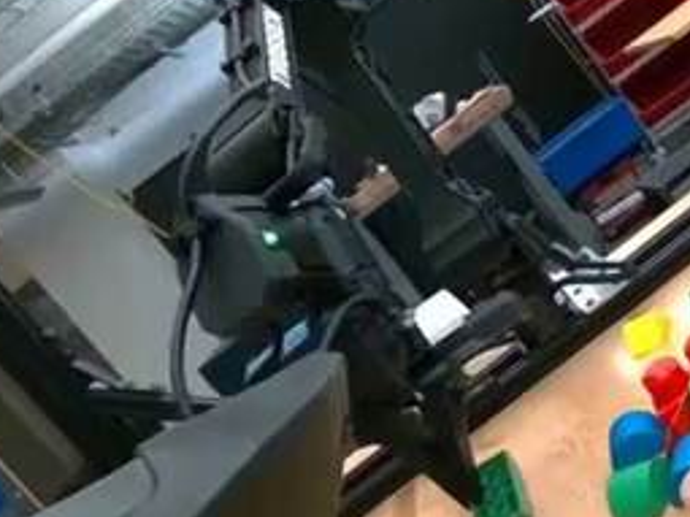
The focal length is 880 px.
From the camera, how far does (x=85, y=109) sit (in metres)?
4.83

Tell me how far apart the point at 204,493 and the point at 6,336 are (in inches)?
30.29

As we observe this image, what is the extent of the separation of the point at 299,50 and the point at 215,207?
0.28 m

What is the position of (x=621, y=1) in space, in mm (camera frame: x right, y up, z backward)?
(1195, 1113, -3624)

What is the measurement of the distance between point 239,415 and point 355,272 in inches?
17.80

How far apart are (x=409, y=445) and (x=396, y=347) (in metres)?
0.06

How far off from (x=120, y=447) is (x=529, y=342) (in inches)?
14.55

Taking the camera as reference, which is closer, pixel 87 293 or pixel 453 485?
pixel 453 485

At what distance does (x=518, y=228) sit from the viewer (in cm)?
75.5

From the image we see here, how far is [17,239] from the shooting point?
4.91m

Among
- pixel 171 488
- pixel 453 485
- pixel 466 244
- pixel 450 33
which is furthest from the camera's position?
pixel 450 33

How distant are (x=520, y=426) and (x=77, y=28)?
3941 mm

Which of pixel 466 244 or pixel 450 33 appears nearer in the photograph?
pixel 466 244

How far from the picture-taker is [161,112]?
16.014 feet

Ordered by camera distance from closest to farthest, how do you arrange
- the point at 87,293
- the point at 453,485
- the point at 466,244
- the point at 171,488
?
1. the point at 171,488
2. the point at 453,485
3. the point at 466,244
4. the point at 87,293

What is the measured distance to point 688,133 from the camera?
11.374ft

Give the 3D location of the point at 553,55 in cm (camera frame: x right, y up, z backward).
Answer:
(97.1, 94.2, -394.5)

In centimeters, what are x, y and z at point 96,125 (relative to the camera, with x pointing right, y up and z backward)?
(-129.2, 71.0, -490.3)

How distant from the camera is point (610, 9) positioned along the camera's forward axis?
11.954ft

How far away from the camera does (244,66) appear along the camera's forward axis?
25.11 inches

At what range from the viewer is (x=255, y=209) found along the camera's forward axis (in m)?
0.52

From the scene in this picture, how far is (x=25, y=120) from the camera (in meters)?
4.51
